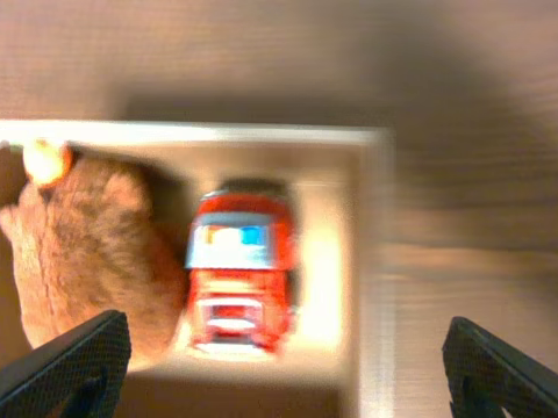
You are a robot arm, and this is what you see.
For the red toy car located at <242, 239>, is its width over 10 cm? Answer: no
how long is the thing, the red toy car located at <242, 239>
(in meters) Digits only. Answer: 0.085
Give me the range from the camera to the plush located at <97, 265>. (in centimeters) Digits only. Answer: 16.7
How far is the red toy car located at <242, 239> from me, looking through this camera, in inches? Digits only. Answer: 7.1
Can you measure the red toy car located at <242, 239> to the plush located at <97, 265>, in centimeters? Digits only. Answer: 6.6
